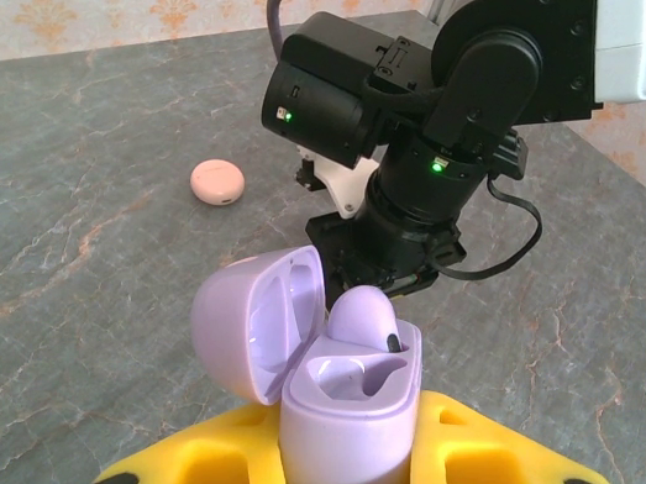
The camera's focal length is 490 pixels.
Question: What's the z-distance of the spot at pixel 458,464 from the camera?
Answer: The depth is 69 millimetres.

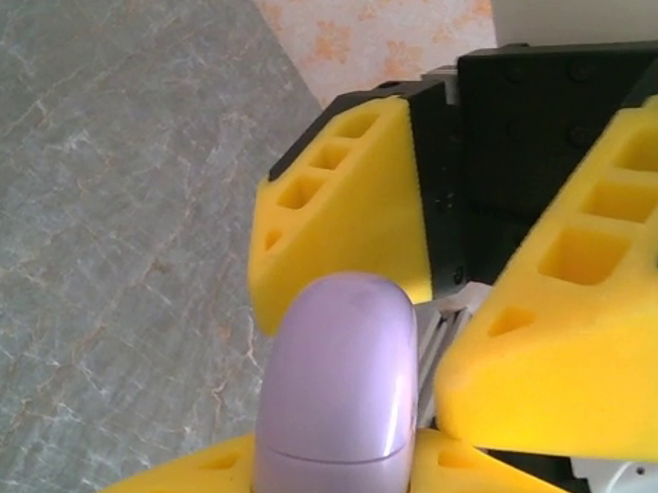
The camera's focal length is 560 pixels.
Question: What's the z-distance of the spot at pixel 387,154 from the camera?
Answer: The depth is 133 millimetres.

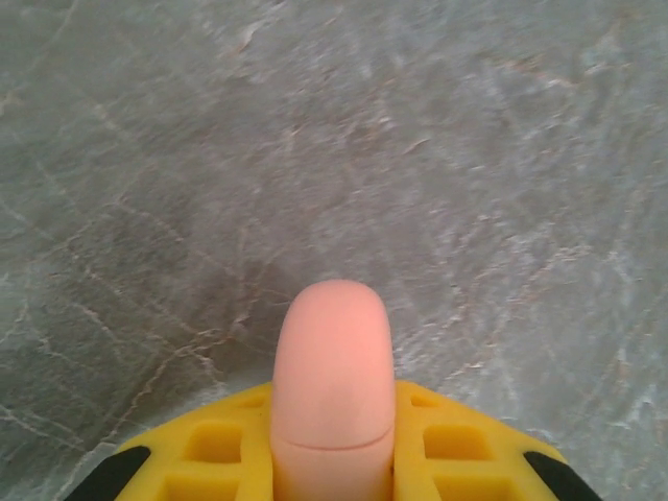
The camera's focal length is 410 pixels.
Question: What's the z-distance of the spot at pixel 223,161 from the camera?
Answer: The depth is 101 millimetres.

